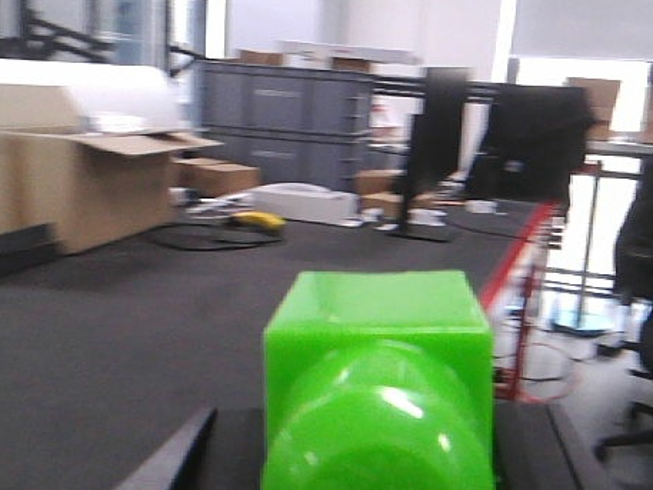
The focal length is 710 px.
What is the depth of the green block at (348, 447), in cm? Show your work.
Real size ~ 3.0 cm
Edges: (265, 447), (492, 447)
Size in pixels = 492 - 265 = 227 px
Depth = focal length * real size / size in pixels = 710 * 3.0 / 227 = 9.4 cm
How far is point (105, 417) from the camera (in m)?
0.835
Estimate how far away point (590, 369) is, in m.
2.938
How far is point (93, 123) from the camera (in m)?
1.626
